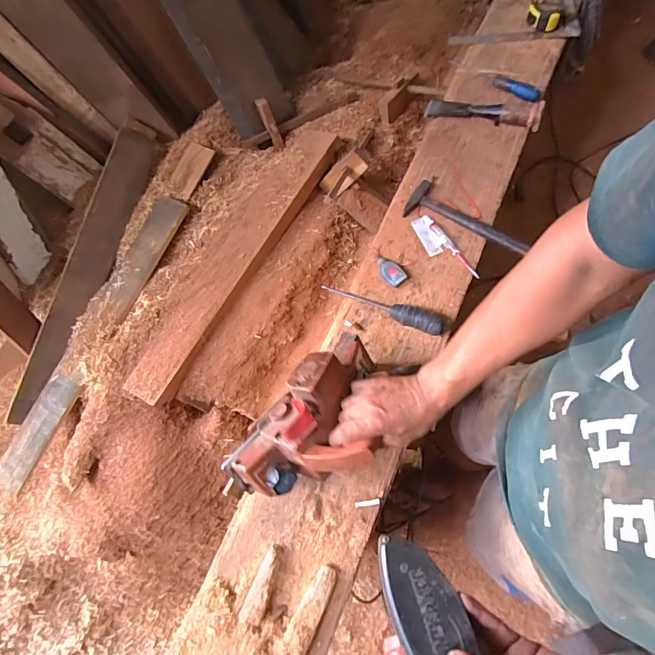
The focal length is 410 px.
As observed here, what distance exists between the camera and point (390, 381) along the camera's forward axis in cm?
55.5

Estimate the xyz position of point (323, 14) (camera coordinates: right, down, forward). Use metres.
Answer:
(-0.016, -1.095, 1.435)

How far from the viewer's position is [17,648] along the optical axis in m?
1.090

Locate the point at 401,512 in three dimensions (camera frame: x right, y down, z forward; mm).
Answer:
(221, 553, 1227)

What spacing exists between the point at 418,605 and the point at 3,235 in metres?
1.146

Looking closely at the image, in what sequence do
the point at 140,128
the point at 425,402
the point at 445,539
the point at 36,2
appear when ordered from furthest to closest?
the point at 445,539
the point at 140,128
the point at 36,2
the point at 425,402

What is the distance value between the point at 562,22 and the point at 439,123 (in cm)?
42.1

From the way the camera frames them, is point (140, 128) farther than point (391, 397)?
Yes

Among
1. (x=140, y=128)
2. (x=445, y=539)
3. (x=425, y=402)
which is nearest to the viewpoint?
(x=425, y=402)

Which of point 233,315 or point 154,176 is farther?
point 154,176

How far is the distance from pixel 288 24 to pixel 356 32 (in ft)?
0.747

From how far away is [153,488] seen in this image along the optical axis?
92.1cm

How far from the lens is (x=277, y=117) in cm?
111.1

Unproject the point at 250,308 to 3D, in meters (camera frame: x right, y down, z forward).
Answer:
(-0.170, -0.042, 0.908)

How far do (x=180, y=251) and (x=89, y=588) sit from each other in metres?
0.922

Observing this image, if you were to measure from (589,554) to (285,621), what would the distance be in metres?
0.440

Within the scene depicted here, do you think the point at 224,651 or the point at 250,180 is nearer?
the point at 224,651

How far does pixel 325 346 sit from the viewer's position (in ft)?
2.432

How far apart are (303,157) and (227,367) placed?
1.786ft

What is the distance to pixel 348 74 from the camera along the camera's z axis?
118.8cm

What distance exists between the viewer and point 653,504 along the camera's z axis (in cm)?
26.8

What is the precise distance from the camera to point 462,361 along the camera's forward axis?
0.491m

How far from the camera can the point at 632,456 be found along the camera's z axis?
28.8 cm
